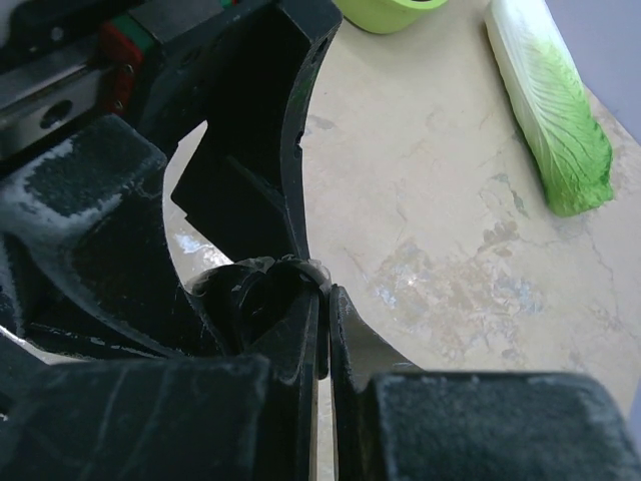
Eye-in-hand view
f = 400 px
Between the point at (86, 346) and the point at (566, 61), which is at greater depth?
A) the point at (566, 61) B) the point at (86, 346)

A

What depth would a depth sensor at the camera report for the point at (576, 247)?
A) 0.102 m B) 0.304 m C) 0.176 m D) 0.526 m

D

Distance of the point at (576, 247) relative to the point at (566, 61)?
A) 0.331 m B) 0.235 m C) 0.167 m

B

